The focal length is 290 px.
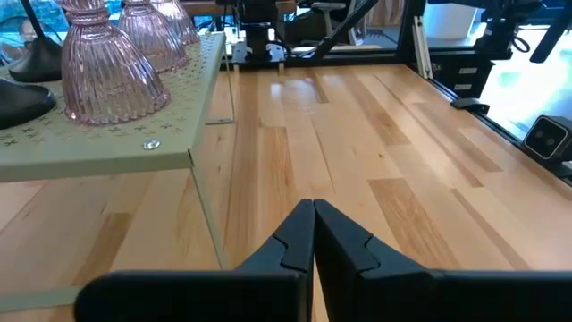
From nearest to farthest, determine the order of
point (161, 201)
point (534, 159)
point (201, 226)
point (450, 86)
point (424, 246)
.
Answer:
1. point (424, 246)
2. point (201, 226)
3. point (161, 201)
4. point (534, 159)
5. point (450, 86)

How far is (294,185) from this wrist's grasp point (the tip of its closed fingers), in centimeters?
25.6

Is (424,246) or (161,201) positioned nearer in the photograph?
(424,246)

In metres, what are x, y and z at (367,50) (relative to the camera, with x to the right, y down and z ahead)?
(0.222, -0.316, 0.801)

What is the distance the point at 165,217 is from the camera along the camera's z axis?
0.324m

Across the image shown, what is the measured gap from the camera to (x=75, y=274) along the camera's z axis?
0.267 m

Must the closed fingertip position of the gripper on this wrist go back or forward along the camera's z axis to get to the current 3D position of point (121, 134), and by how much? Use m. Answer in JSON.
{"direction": "forward", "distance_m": 0.077}

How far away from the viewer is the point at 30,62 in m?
0.272

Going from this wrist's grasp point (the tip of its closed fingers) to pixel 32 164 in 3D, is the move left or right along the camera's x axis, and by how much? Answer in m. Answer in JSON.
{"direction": "left", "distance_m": 0.157}

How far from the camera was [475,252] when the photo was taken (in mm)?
279

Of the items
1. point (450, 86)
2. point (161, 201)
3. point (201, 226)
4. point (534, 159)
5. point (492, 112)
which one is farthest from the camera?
point (450, 86)

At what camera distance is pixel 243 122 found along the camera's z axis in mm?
505

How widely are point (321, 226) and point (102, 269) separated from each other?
0.895 feet

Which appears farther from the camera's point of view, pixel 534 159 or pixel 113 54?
pixel 534 159

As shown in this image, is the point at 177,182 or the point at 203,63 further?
the point at 177,182

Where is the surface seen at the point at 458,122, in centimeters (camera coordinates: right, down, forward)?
(29.2, -7.1, 49.4)

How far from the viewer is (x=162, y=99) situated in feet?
0.729

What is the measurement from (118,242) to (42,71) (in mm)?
180

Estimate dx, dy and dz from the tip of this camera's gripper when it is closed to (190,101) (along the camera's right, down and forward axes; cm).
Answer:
(-8.7, -6.9, 11.9)

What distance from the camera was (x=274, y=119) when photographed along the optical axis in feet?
1.692

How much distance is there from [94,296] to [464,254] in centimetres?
31.8

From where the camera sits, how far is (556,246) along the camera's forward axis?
0.929 ft

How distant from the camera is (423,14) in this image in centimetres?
70.3

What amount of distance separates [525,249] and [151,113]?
1.186 feet

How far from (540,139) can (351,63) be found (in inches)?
18.75

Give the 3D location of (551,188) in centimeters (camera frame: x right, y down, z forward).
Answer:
(32.4, 2.9, 35.1)

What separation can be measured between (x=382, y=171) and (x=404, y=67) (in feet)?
1.546
